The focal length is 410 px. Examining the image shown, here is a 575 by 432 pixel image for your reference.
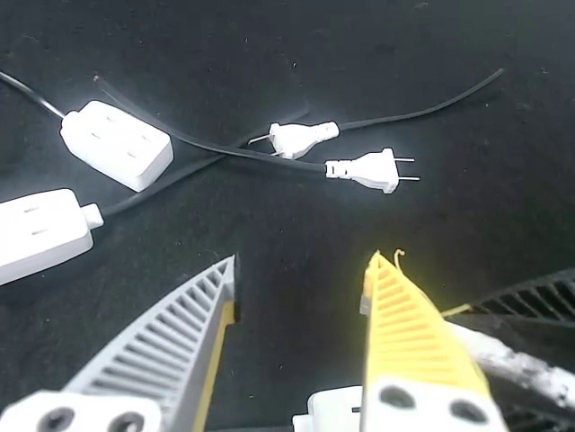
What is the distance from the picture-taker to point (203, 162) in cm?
21.8

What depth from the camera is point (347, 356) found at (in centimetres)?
18.4

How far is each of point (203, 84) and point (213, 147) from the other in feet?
0.181

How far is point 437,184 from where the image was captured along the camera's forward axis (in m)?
0.234

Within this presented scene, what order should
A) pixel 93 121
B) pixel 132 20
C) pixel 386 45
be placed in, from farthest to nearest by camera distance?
pixel 386 45 → pixel 132 20 → pixel 93 121

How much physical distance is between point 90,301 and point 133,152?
0.071m

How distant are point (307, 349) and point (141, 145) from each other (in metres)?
0.124

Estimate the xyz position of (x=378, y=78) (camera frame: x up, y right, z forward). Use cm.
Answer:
(8.6, 6.6, 26.8)

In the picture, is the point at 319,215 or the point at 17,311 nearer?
the point at 17,311

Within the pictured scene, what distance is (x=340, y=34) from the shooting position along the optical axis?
28.3cm

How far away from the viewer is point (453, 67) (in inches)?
11.10

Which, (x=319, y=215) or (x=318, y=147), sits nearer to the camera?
(x=319, y=215)

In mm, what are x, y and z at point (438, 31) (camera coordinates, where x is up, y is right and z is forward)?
(129, 117, 298)

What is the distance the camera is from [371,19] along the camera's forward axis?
0.295 meters

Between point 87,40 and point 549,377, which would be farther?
point 87,40

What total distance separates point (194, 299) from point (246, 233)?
0.101 metres

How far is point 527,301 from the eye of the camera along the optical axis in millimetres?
108

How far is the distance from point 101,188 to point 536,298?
0.187 m

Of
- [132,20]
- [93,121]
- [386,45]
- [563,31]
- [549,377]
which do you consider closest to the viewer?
[549,377]

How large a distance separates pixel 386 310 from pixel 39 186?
17.9 cm

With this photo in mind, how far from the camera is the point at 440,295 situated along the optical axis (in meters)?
0.203

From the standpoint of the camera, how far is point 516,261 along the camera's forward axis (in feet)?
0.713

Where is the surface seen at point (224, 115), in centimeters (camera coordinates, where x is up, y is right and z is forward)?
(5.5, -3.1, 23.8)
